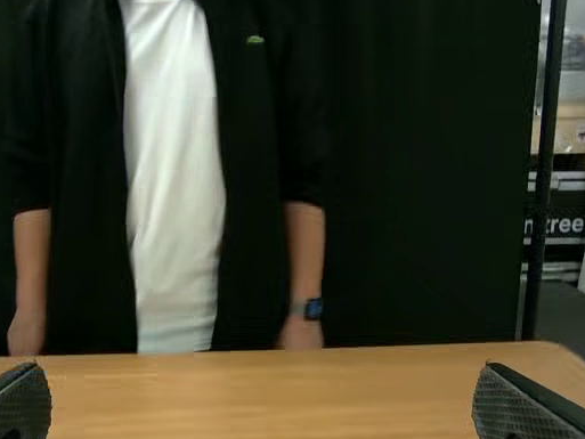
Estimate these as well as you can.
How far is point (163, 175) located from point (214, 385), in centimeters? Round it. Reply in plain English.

The 3D distance between point (163, 175) and point (214, 385) comes to 31 centimeters.

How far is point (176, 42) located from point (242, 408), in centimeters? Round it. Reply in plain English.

The 3D distance between point (176, 42) and point (242, 408) comes to 51 centimeters.

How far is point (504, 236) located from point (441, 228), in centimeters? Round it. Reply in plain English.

The 3D distance between point (504, 236) and point (441, 228) comes to 18 centimeters.

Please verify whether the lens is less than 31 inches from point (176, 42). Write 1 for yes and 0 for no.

1

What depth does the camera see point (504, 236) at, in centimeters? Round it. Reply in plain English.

Along the camera's viewing axis, point (504, 236) is 109 centimeters out.

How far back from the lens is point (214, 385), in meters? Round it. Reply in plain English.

The distance between the lens and point (214, 385) is 0.59 meters.

